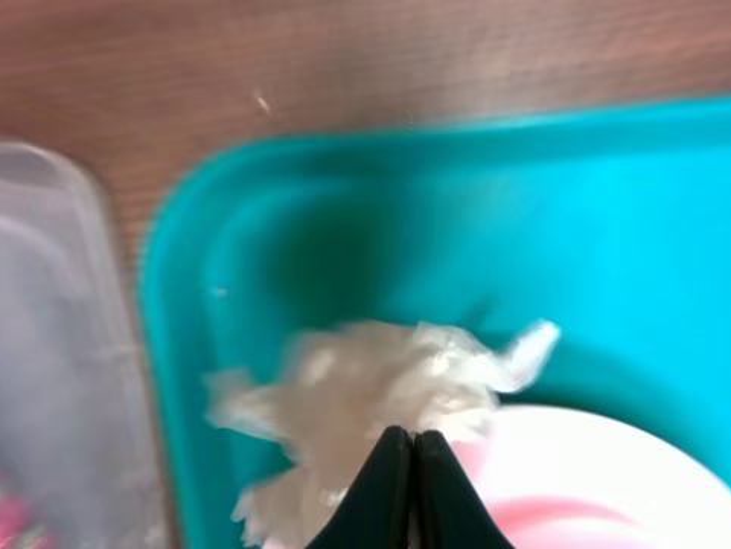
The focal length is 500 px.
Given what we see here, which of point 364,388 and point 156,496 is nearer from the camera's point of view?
point 364,388

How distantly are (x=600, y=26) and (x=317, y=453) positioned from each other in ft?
0.572

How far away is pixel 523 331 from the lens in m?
0.177

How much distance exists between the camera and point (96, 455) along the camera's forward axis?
19.7 centimetres

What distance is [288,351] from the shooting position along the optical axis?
18.7 cm

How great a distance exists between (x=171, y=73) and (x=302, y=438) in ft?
0.439

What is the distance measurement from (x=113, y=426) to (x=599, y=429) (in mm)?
176

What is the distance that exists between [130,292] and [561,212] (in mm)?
156

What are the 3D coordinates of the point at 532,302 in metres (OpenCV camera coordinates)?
(0.061, 0.010, 0.175)

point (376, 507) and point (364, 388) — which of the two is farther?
point (364, 388)

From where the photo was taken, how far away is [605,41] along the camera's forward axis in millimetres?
160

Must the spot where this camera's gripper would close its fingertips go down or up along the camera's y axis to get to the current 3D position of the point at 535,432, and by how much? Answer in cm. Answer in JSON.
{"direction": "down", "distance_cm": 2.0}

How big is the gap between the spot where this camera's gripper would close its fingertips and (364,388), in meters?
0.079

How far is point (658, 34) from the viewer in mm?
158

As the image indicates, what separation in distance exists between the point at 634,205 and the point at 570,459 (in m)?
0.093

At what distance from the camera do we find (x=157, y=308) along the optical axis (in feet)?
0.570

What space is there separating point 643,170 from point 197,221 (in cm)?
15.6

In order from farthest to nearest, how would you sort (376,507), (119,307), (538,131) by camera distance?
(119,307) → (538,131) → (376,507)

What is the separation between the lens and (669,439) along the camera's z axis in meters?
0.178

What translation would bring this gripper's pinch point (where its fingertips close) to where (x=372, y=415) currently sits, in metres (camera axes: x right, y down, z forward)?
(-0.006, 0.014, 0.074)

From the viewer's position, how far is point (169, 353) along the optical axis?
0.176 meters

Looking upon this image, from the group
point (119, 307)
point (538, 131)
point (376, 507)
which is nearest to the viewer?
point (376, 507)

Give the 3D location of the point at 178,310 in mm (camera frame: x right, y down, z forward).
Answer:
(-63, 12, 176)

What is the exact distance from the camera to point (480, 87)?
0.166 meters

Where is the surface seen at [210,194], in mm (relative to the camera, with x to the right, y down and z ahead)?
(-53, -28, 177)

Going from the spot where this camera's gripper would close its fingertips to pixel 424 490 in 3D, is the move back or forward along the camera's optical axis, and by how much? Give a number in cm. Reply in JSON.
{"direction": "back", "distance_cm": 2.5}

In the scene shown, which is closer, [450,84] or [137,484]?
[450,84]
